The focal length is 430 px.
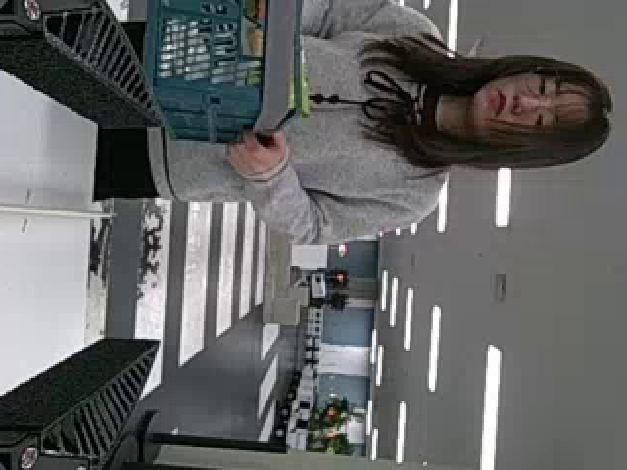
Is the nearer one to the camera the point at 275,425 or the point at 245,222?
the point at 245,222

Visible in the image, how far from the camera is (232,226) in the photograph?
447.1 cm

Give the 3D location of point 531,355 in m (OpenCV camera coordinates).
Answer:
(1.720, 0.951, 3.351)

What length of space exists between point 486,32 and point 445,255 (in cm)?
294.6

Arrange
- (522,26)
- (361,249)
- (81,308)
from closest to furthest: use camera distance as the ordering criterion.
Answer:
(81,308) → (522,26) → (361,249)

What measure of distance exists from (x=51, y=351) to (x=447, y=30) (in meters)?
7.61

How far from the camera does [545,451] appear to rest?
3.03 m

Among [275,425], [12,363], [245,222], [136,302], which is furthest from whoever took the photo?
[275,425]

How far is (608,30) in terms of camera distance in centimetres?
264.9

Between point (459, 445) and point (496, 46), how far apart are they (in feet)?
15.01

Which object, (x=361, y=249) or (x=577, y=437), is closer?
(x=577, y=437)

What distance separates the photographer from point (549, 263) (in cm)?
317.1

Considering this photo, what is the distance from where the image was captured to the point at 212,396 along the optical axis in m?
4.11

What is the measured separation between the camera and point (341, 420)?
10.27m

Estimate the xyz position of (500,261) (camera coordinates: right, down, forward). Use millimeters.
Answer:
(1803, 255, 4110)

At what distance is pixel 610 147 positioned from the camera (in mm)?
2539

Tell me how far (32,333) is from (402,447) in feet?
29.03

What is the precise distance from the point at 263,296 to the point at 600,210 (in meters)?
4.92

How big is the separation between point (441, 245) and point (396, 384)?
14.297ft

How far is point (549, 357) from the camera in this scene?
3078 millimetres

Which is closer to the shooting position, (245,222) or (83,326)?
(83,326)

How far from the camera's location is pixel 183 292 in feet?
10.39

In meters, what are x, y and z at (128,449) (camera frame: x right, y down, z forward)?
(-1.032, 1.196, 2.344)
